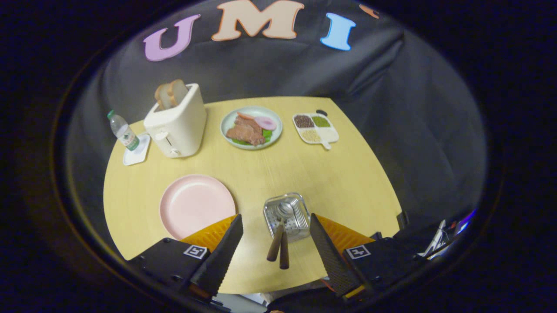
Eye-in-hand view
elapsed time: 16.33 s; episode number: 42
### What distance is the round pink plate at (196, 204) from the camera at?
The depth is 0.294 m.

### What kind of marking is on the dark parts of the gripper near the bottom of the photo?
Each side has a small square black-and-white marker on it.

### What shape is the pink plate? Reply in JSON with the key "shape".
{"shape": "round"}

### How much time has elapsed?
16.33 s

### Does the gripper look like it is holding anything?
No, its fingers are apart and it doesn't appear to be holding anything.

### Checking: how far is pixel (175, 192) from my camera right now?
Somewhere near 0.288 m.

